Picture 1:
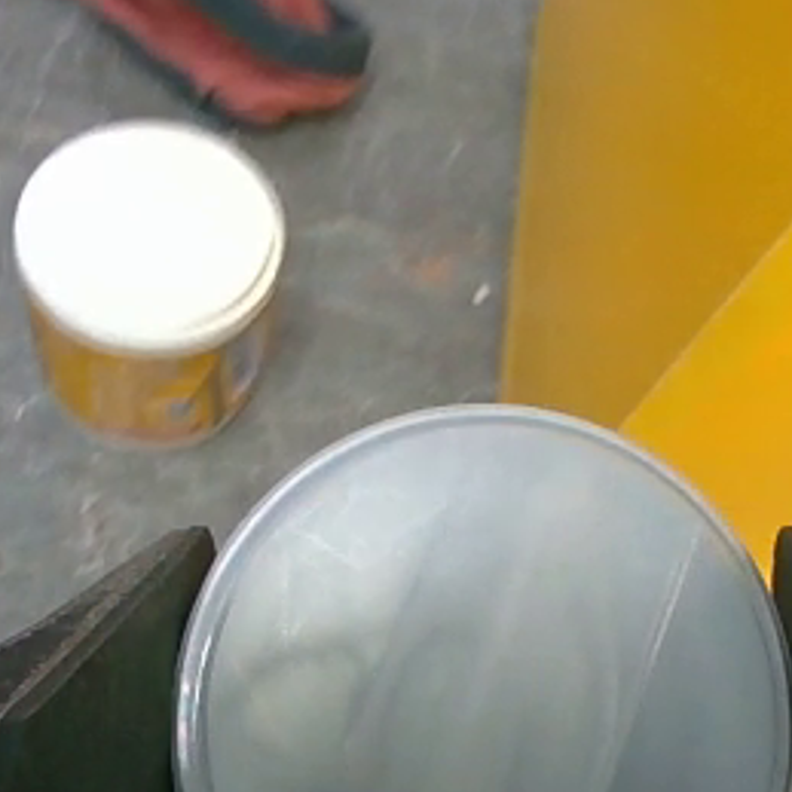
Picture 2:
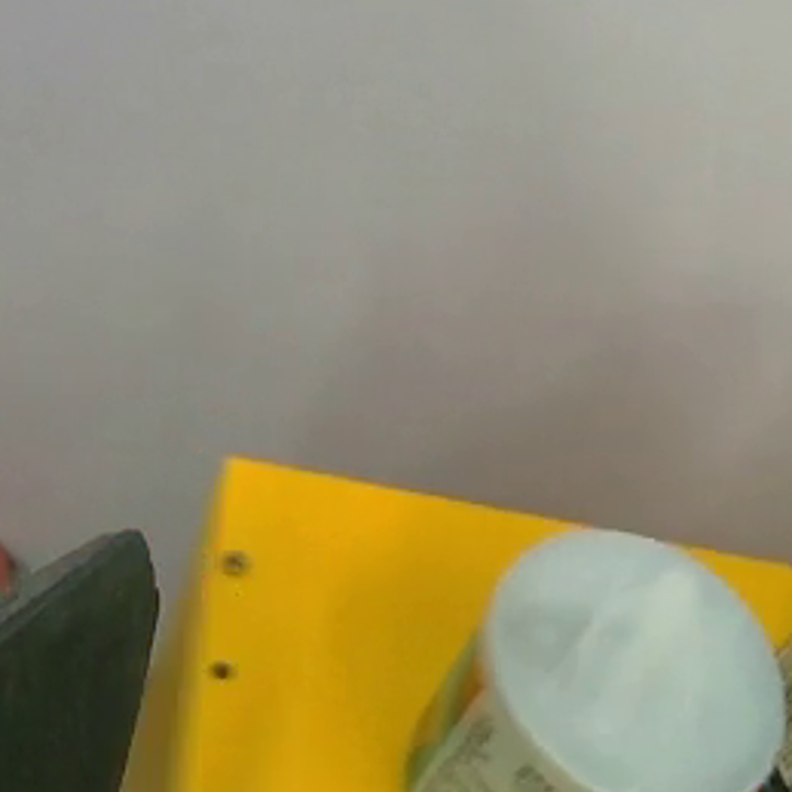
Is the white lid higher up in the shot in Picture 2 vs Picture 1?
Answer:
no
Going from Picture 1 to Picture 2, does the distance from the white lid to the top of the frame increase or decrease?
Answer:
increase
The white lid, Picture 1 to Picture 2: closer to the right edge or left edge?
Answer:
right edge
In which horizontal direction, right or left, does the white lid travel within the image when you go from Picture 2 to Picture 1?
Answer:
left
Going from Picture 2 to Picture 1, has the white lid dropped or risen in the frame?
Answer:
risen
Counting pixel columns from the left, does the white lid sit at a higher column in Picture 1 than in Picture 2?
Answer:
no
